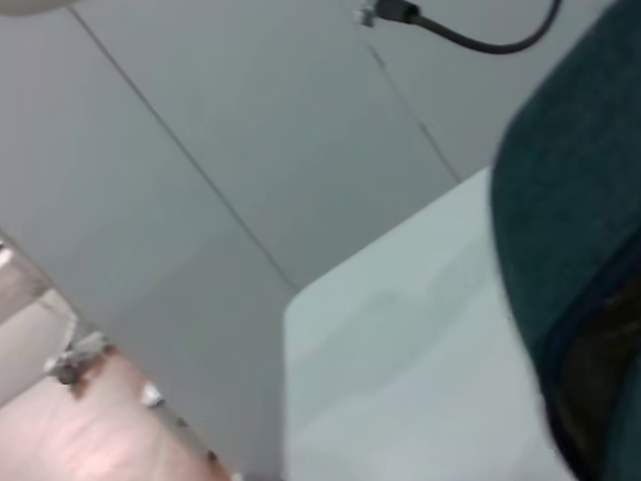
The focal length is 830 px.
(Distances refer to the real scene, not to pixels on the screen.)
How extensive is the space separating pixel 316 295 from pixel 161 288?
0.985 m

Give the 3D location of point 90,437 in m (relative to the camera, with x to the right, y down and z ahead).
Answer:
(-0.783, 0.672, 2.851)

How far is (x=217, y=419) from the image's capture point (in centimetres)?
175.9

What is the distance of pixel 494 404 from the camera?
0.421 metres

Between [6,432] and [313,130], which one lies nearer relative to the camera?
[313,130]

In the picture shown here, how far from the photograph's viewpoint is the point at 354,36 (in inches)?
56.81

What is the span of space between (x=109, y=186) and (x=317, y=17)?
1.585 ft

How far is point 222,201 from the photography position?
5.091 ft

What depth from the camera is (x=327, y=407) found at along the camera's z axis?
1.719ft

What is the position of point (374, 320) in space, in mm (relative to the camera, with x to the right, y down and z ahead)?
(38, 56, 579)

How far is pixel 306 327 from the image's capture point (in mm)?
640

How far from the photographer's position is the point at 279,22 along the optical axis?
4.750ft

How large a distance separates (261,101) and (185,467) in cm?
121.9

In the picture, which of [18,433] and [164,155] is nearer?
[164,155]

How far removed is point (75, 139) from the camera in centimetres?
151.7

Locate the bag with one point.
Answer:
[636, 219]

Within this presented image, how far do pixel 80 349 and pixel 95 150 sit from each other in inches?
82.09

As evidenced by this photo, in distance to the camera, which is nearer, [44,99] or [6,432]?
[44,99]
